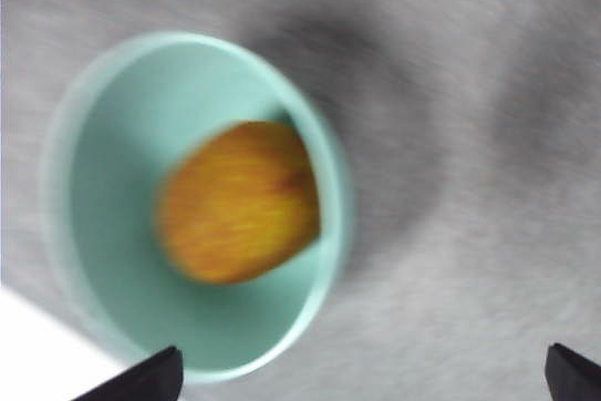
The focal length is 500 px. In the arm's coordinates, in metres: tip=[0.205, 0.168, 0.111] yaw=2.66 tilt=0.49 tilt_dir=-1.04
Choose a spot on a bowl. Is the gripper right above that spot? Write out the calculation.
Bowl: at (163, 92)
Going straight down, the gripper lands at: (452, 292)
Gap right in the image ~ -0.110 m
Gap up in the image ~ 0.078 m
Image right, in the arm's axes = (cos(yaw), sin(yaw)) = (cos(2.66), sin(2.66)) = (-0.886, 0.463)
Image up, in the arm's axes = (-sin(yaw), cos(yaw)) = (-0.463, -0.886)
Move = gap right * image right + gap up * image up = -0.110 * (-0.886, 0.463) + 0.078 * (-0.463, -0.886) = (0.061, -0.120) m
Target = tip + move = (0.205, 0.168) + (0.061, -0.120) = (0.266, 0.048) m
Distance to move = sqrt(0.061**2 + (-0.120)**2) = 0.135 m
Lined up (within 0.02 m)? 0.135 >= 0.02, so no
